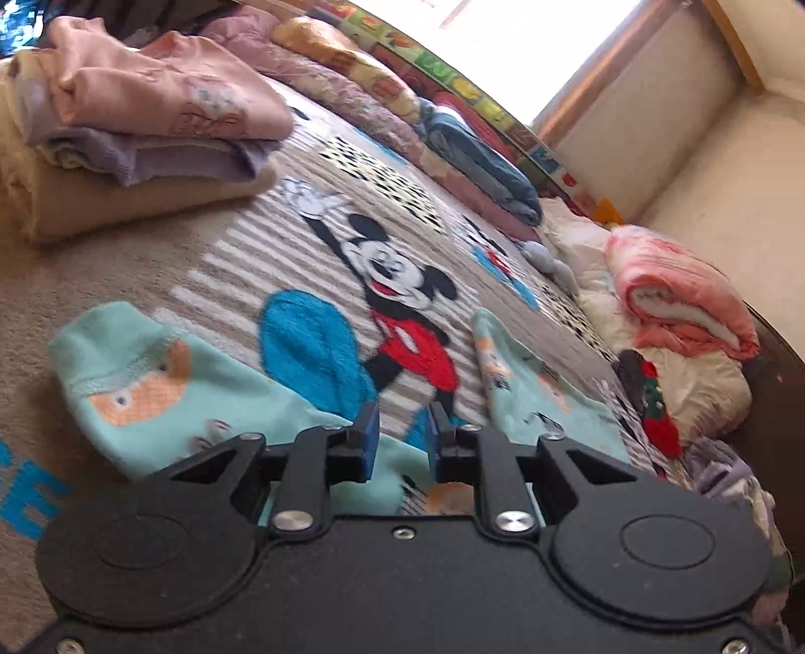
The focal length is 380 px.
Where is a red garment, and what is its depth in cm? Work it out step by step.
Position in the image: (409, 343)
Edges: (372, 317), (457, 378)
Span in pixels = sqrt((457 - 372)^2 + (378 - 317)^2) = 105 px
Actual span ≈ 9.1 cm
Depth = focal length * actual span / span in pixels = 380 * 9.1 / 105 = 32.9 cm
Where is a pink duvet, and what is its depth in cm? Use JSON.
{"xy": [689, 307], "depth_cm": 94.0}
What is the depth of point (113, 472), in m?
0.105
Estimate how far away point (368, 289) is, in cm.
34.5
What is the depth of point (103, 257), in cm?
16.6
